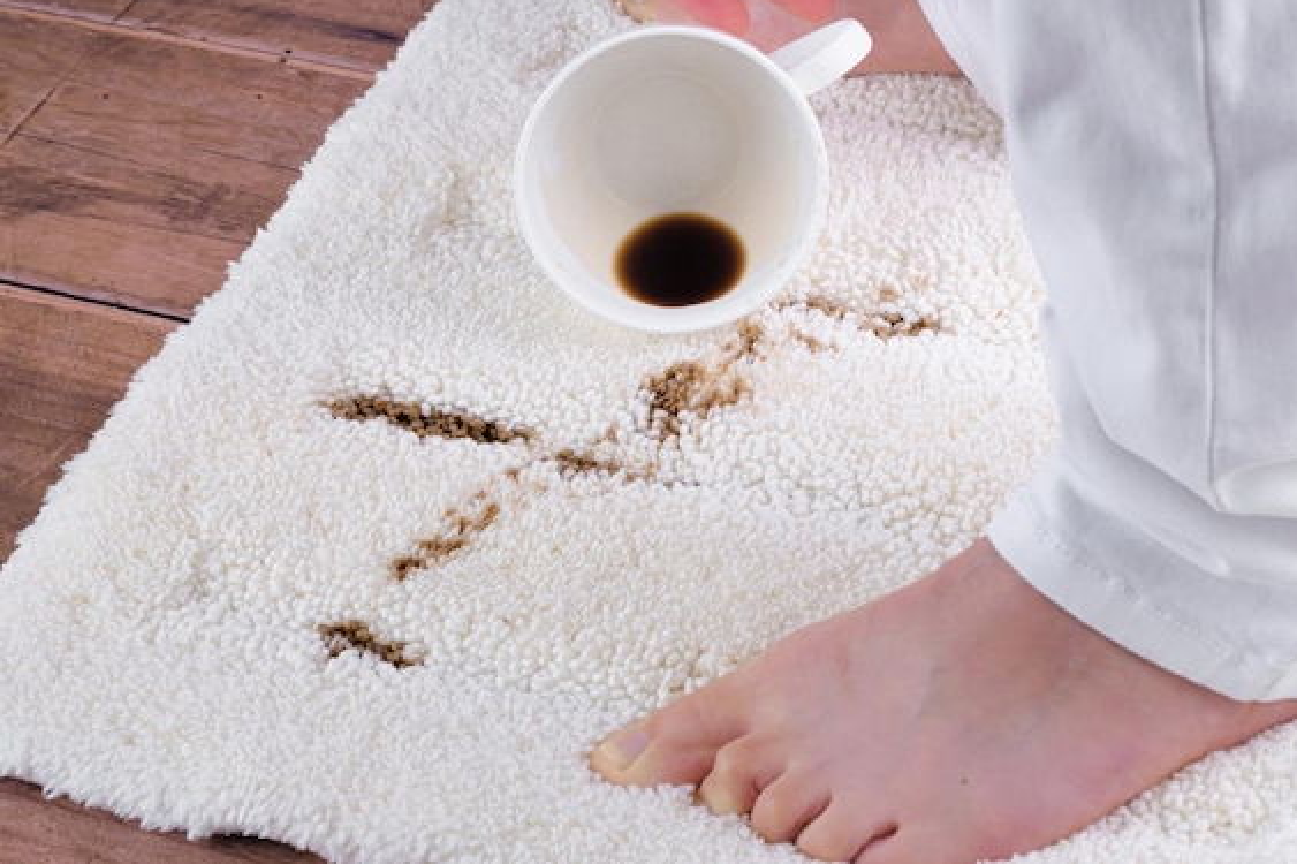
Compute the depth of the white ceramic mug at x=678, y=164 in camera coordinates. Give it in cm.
75.5 cm.
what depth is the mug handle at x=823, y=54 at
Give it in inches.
28.2 in.
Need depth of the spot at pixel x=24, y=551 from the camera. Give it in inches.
28.1 in.
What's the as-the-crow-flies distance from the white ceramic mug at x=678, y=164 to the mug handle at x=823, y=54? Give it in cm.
6.6 cm.
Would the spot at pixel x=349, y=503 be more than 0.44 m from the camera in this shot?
Yes.
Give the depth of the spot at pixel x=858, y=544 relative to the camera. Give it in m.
0.702 m.
